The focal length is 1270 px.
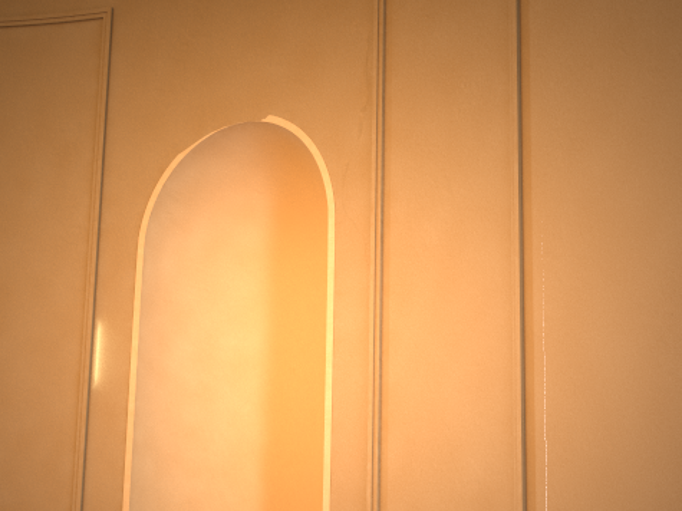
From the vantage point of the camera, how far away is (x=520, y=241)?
428cm

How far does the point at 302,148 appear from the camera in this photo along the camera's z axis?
17.6 feet

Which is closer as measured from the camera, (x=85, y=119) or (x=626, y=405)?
(x=626, y=405)

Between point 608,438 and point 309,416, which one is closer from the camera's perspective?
point 608,438

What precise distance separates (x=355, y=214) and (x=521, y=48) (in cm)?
91

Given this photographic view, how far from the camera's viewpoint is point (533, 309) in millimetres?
4187

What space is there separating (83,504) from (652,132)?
2.75 metres

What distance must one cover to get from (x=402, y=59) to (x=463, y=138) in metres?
0.50

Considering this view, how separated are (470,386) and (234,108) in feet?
5.72

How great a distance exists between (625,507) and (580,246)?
33.6 inches

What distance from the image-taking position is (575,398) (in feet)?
13.0

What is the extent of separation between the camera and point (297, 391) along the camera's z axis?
5.41 meters

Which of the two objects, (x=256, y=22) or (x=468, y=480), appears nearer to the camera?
(x=468, y=480)

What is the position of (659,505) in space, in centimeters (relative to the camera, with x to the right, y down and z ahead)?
(90, 71, 357)

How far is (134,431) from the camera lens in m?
5.18

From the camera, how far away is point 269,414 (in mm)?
5441

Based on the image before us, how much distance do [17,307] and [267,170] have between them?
48.6 inches

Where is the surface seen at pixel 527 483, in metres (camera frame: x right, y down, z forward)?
(0.60, 0.73, 4.05)

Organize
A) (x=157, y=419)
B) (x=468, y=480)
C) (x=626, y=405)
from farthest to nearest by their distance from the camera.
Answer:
(x=157, y=419) > (x=468, y=480) > (x=626, y=405)

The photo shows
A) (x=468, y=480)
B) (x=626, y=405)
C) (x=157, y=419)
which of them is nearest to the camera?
(x=626, y=405)

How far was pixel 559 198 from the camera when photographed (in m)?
4.19

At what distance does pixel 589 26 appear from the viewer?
4.22 m

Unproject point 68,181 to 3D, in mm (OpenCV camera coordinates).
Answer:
(-1196, -321, 5611)
